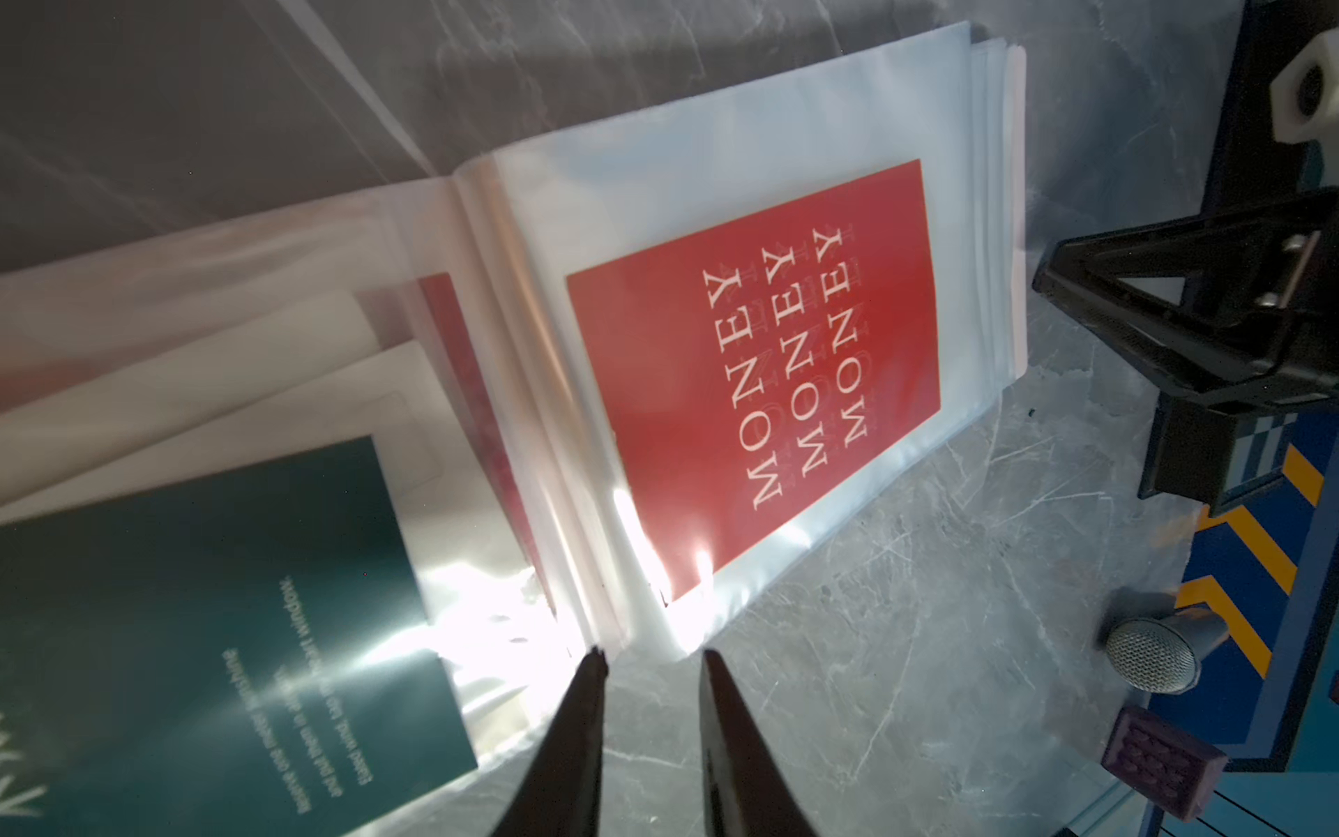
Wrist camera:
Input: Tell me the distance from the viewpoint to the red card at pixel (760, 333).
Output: roughly 142 mm
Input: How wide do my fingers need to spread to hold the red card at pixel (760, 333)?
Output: roughly 94 mm
